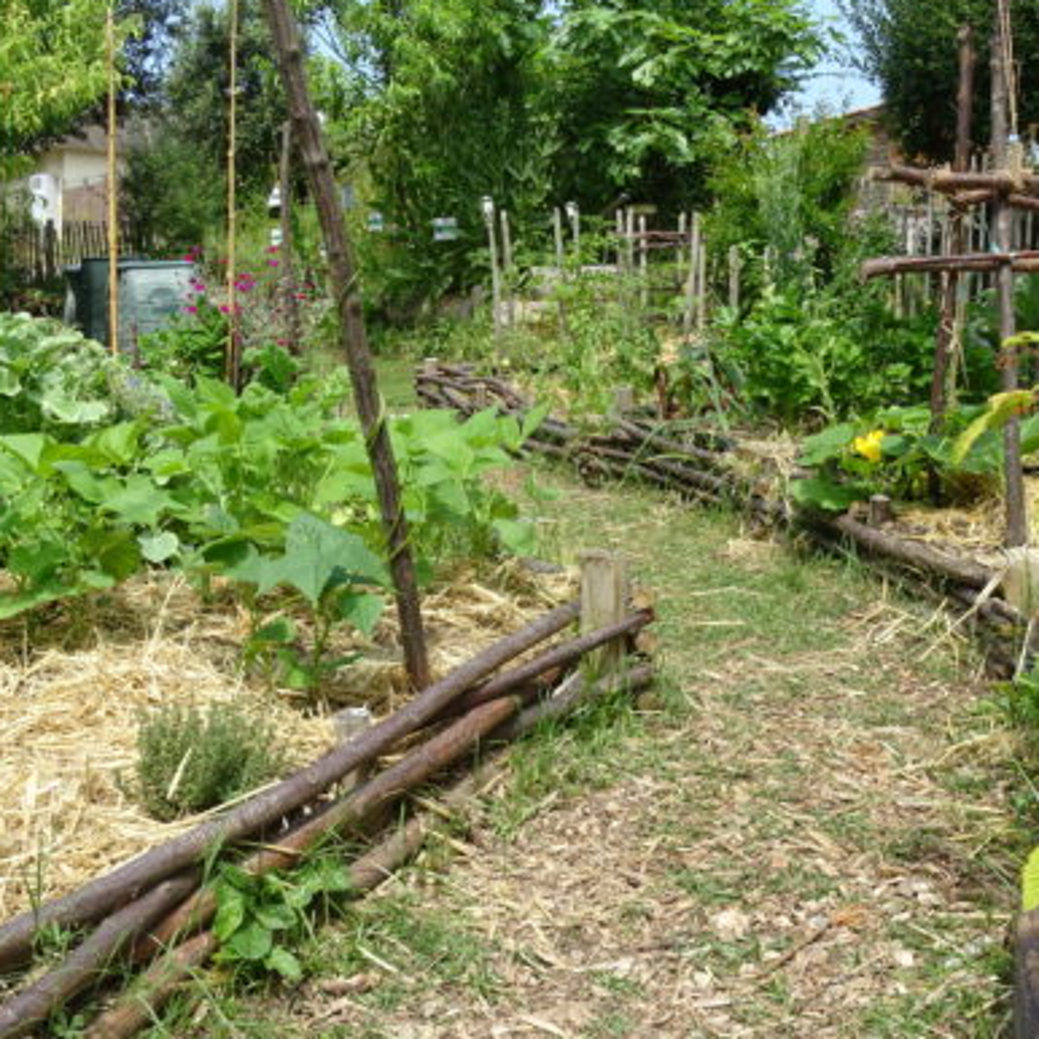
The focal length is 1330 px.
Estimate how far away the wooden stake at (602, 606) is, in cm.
360.5
